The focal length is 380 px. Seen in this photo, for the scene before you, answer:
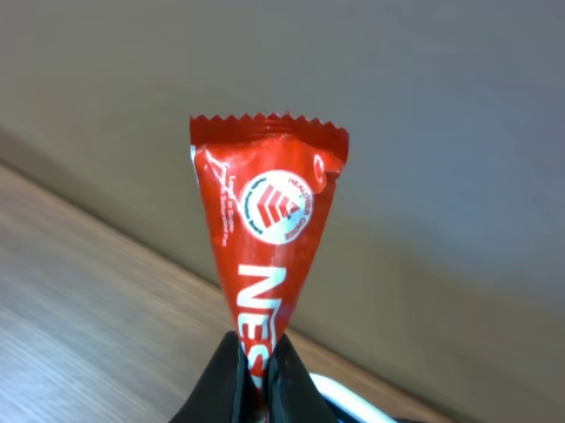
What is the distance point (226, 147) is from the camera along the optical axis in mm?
76

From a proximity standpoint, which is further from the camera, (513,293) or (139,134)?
(139,134)

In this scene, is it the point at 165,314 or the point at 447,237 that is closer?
the point at 447,237

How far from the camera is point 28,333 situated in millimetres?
263

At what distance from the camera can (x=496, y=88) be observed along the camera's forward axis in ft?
0.436

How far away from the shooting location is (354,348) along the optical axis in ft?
0.884

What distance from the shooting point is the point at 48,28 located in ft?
0.732

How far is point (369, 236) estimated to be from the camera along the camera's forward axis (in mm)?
201

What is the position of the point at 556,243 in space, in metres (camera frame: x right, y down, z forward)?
(0.107, 0.013, 0.156)

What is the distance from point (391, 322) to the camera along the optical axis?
9.21 inches

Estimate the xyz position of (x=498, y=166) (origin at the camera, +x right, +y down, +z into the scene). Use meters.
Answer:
(0.081, -0.017, 0.148)

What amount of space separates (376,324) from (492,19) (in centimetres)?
17.9

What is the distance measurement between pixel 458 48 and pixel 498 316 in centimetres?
13.1

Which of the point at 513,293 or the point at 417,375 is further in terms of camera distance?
the point at 417,375

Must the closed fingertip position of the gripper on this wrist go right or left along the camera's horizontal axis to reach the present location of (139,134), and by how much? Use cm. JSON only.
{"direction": "left", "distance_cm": 8.7}

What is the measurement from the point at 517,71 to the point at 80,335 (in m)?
0.296

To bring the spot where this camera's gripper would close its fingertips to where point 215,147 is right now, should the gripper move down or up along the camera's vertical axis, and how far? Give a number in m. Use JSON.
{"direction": "up", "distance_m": 0.047}

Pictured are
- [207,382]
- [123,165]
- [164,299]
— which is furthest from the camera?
[164,299]

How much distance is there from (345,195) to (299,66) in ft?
0.216

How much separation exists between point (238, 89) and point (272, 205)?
0.125m

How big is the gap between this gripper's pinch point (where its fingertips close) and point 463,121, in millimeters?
111

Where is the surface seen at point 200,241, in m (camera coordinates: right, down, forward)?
(-0.062, 0.023, 0.286)

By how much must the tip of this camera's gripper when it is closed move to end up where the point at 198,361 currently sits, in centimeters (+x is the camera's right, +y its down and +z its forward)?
(-5.3, 7.2, 17.2)

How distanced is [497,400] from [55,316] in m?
0.300

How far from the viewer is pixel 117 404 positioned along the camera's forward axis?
24.0 cm

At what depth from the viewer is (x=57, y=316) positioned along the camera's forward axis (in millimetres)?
275

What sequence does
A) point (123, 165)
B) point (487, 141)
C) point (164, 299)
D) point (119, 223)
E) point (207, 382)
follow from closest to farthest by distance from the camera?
1. point (207, 382)
2. point (487, 141)
3. point (123, 165)
4. point (164, 299)
5. point (119, 223)
